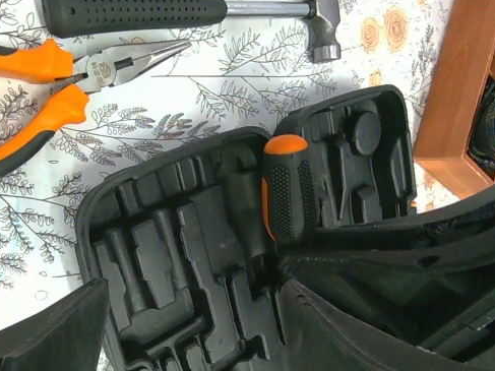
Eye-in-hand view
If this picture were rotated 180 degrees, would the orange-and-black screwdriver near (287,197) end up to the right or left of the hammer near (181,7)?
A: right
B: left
B: left
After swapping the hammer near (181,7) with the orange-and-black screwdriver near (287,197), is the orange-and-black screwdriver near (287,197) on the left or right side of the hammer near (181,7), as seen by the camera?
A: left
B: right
A: left
